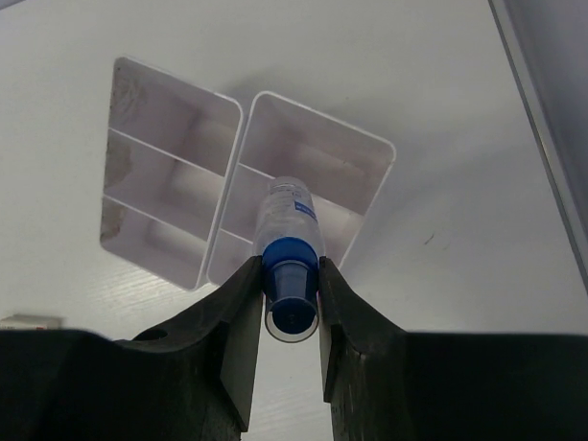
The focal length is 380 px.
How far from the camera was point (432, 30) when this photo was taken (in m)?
0.351

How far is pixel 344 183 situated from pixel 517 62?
0.202m

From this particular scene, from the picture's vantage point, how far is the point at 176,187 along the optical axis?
1.213ft

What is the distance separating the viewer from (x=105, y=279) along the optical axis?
389 mm

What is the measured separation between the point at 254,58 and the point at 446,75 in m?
0.185

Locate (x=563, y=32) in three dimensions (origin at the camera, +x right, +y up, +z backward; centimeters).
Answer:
(24.0, 16.8, -32.4)

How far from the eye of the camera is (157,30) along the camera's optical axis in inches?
14.86

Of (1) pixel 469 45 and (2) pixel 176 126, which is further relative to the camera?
(1) pixel 469 45

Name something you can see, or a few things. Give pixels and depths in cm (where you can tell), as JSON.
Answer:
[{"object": "white divided tray", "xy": [316, 145]}, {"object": "blue-capped marker", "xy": [292, 221], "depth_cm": 16.2}]

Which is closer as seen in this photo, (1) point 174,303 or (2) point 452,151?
(2) point 452,151

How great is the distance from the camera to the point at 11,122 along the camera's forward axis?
39.5cm

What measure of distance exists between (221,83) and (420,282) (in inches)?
10.83

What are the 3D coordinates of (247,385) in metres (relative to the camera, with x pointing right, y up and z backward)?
(-0.013, -0.048, -0.109)

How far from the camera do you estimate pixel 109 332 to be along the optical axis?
390 mm

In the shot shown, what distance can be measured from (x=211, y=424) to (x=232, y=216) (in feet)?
0.686

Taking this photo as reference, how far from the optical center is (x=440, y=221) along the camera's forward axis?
355mm

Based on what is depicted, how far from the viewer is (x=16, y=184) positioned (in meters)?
0.396

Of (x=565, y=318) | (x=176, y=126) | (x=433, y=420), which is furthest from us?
(x=565, y=318)
